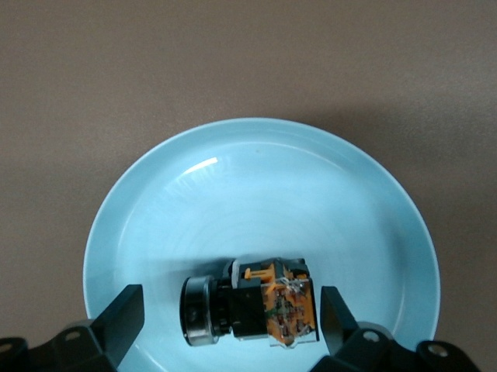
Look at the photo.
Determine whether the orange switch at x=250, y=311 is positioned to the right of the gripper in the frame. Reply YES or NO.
YES.
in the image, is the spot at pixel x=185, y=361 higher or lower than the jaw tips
Lower.
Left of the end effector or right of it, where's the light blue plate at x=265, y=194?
Right.
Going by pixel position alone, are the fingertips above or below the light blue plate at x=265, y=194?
Below.
